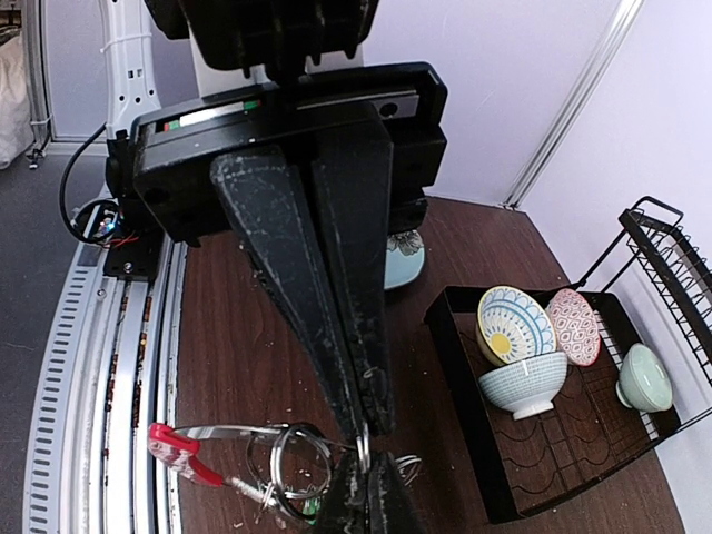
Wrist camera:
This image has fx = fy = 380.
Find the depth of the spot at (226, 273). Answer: 45.3 cm
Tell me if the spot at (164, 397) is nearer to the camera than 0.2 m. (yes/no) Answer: No
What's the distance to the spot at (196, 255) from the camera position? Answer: 45.6 cm
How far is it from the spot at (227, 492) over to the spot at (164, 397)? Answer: 11.3 cm
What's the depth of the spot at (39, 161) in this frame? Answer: 45.6 cm
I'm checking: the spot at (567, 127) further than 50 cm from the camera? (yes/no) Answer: Yes
